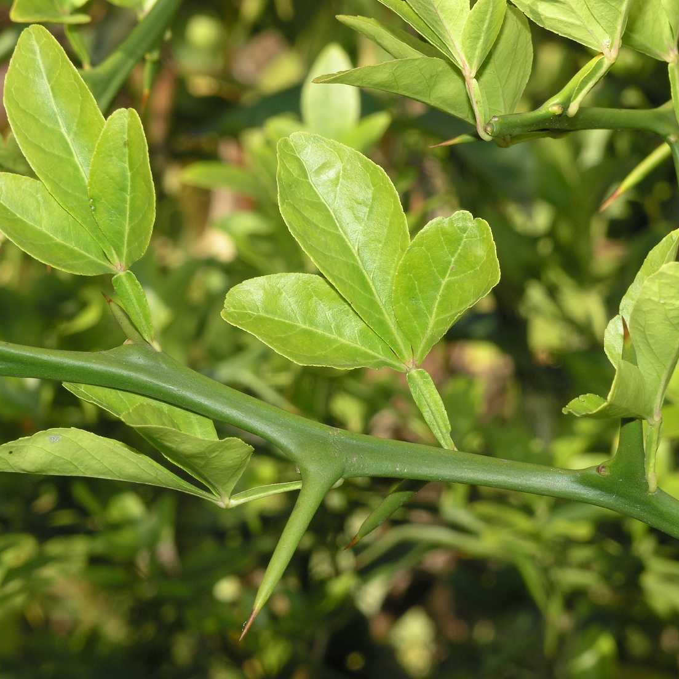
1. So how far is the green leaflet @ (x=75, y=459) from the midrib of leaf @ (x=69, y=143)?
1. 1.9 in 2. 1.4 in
1. 1.9 in
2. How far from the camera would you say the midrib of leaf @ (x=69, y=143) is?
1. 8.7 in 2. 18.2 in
1. 8.7 in
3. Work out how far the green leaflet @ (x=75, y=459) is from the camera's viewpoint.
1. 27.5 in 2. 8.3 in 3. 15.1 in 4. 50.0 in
2. 8.3 in
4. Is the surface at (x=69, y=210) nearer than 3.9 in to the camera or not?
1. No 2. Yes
1. No
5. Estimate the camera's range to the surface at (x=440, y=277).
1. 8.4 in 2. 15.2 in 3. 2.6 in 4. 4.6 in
1. 8.4 in
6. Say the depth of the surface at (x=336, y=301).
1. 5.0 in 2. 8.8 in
2. 8.8 in
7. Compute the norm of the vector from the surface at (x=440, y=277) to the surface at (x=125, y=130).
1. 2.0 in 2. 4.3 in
1. 2.0 in
